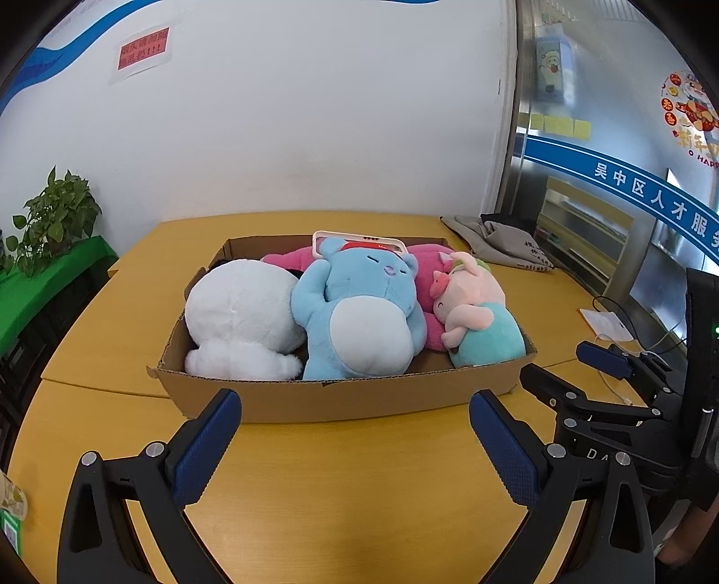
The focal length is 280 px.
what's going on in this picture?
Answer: a robot gripper is facing a cardboard box full of plush toys on a yellow wooden table, with a leafy plant off to the left and another robot arm on the right.
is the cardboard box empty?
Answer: no, it has plush toys in it
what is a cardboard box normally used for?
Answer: storing or carrying things
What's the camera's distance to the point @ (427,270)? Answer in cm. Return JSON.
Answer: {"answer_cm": 42.1}
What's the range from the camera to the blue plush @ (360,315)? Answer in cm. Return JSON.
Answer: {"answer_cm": 28.5}
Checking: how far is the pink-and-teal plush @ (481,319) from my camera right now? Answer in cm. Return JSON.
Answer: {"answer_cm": 31.2}
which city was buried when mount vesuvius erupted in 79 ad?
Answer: pompeii was buried under ash, along with some nearby towns.
